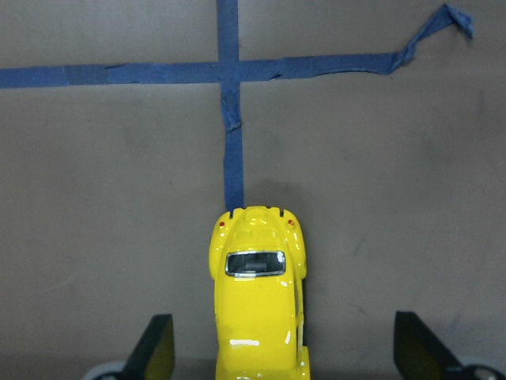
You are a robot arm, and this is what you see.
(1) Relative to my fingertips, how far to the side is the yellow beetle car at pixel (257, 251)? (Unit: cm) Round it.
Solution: Around 1 cm left.
